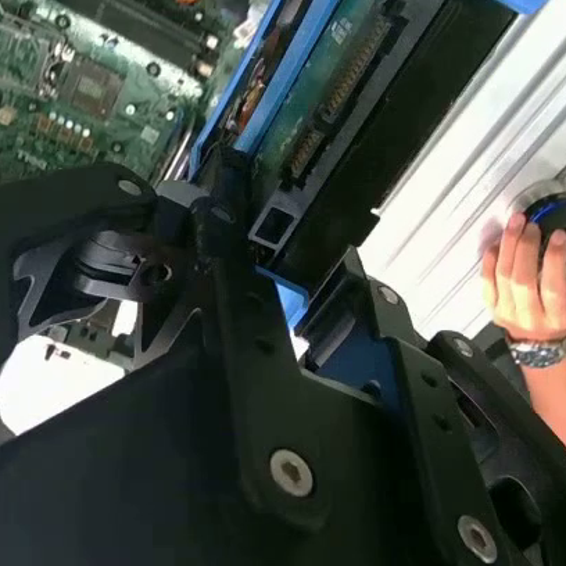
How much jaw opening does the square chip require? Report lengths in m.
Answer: 0.040
